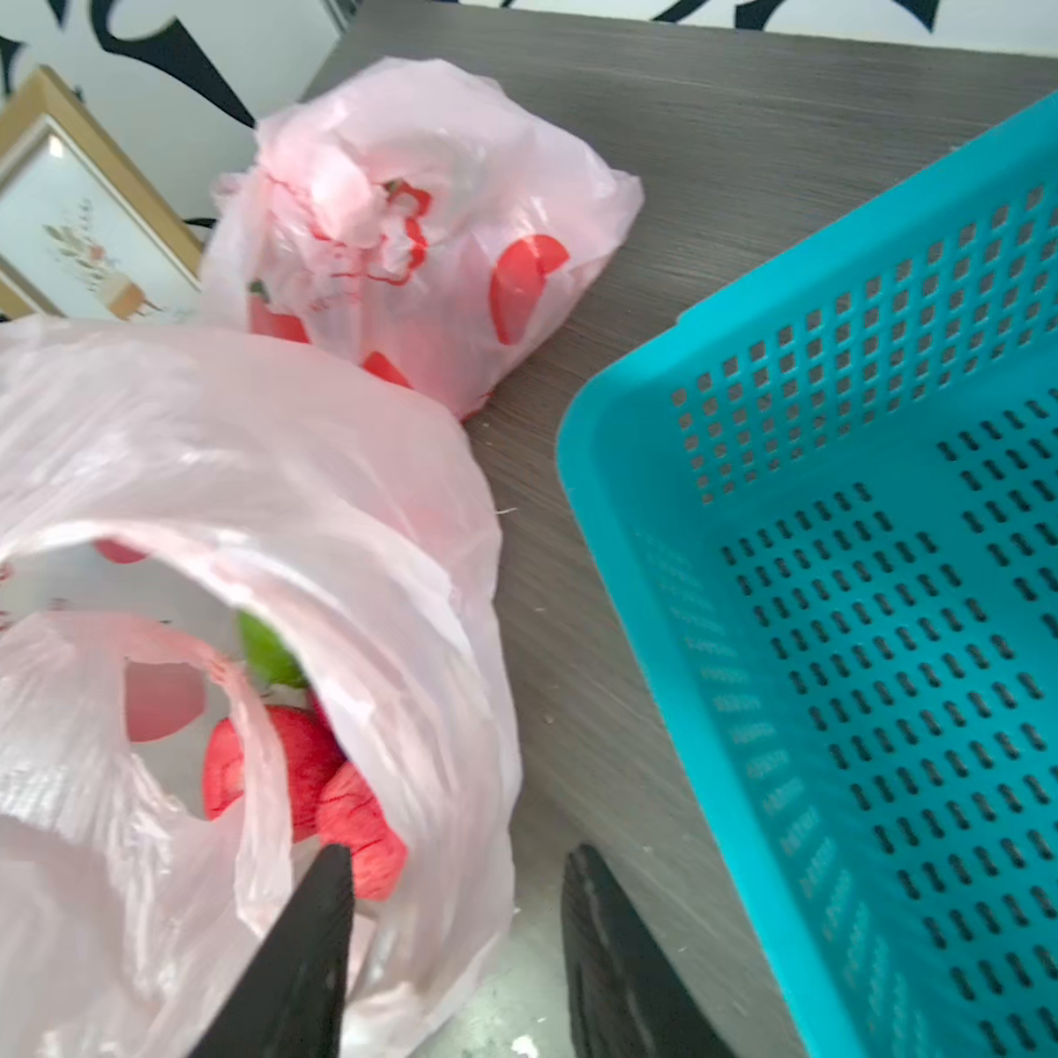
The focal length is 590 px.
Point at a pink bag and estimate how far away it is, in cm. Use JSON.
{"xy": [424, 222], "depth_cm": 27.6}
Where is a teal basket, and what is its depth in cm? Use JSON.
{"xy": [959, 479], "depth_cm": 25.8}
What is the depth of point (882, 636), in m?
0.251
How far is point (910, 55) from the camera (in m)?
0.334
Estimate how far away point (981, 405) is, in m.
0.262
